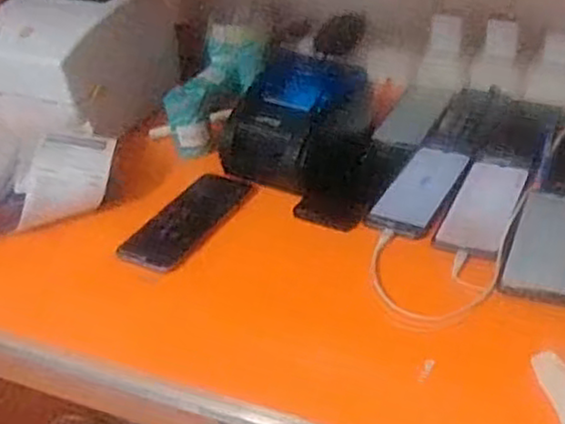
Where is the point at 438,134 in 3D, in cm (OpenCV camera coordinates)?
(19.7, -9.9, 86.1)

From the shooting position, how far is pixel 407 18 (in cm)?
97.0

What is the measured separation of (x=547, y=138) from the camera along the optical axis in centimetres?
79.8

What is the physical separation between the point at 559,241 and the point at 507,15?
0.372 m

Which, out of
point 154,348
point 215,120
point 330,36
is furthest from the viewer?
point 330,36

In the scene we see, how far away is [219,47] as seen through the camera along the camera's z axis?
39.86 inches

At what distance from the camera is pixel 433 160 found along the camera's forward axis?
819 millimetres

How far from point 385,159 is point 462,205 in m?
0.113

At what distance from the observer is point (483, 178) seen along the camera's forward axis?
2.600 ft

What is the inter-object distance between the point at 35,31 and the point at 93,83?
3.72 inches

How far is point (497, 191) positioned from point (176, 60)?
47.9cm

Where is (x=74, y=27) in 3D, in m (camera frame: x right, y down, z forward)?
(-0.252, -0.229, 0.907)

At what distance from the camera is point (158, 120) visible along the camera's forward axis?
97.6cm

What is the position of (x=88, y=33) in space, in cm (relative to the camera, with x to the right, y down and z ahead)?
(-23.3, -22.1, 89.8)

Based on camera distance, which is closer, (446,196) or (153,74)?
(446,196)

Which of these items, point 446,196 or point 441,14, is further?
point 441,14

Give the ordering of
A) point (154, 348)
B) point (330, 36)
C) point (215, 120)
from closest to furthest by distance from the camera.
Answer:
point (154, 348), point (215, 120), point (330, 36)

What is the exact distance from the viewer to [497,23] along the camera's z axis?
2.965ft

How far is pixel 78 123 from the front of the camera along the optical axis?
35.02 inches

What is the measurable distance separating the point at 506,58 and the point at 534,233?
327 millimetres

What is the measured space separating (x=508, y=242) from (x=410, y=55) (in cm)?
39.5

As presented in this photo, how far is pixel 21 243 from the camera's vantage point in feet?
2.834
